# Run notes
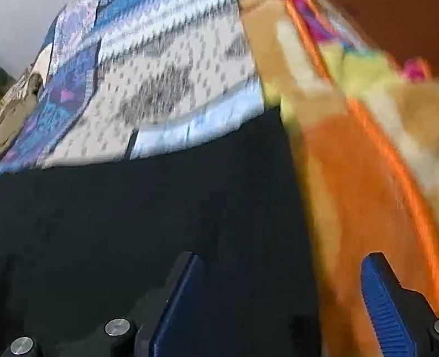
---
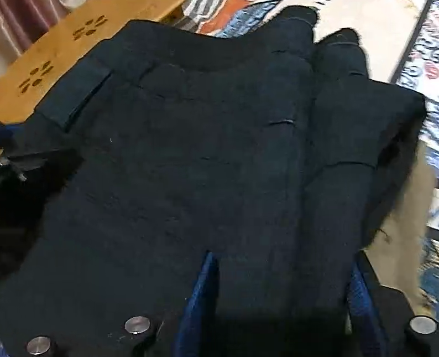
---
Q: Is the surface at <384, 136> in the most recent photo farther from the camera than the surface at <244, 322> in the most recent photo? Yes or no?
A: Yes
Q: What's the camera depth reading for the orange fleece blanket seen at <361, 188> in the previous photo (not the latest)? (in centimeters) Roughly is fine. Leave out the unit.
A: 18
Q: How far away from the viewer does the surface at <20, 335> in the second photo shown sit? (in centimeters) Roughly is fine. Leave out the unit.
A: 15
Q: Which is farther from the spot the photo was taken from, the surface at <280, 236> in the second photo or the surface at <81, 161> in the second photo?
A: surface at <81, 161> in the second photo
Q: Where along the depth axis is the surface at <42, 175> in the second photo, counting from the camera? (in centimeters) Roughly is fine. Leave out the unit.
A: 20
